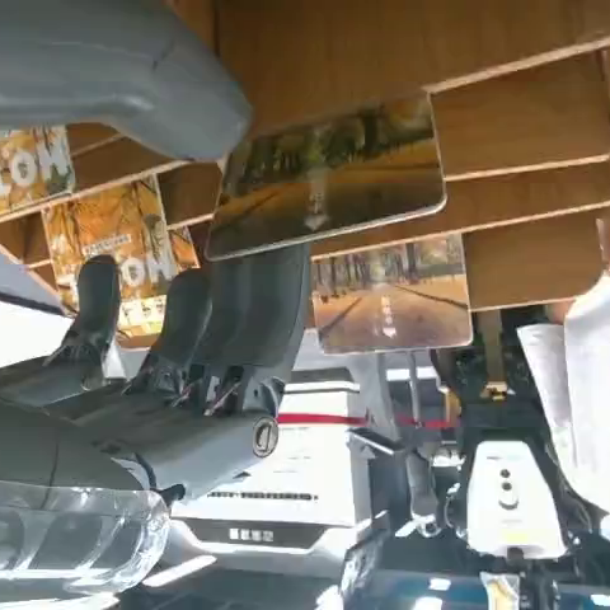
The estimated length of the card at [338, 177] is 57 mm.
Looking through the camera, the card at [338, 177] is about 136 mm away.
